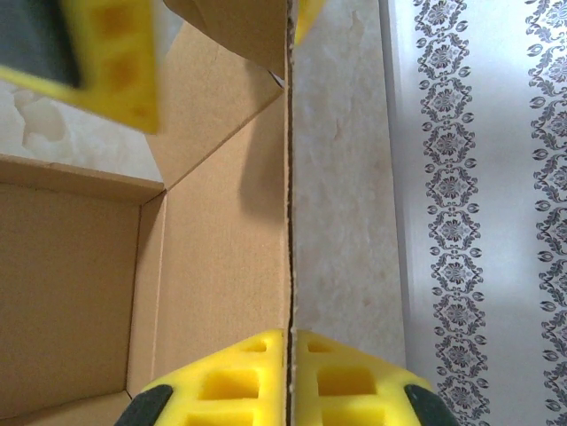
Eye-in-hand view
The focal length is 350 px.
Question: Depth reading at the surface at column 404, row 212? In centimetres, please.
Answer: Roughly 53.0 centimeters from the viewpoint.

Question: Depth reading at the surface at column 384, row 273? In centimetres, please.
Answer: Roughly 49.5 centimeters from the viewpoint.

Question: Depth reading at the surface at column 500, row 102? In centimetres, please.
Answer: Roughly 42.7 centimeters from the viewpoint.

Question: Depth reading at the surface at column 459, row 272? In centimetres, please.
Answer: Roughly 48.1 centimeters from the viewpoint.

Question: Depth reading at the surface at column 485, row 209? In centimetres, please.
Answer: Roughly 45.1 centimeters from the viewpoint.

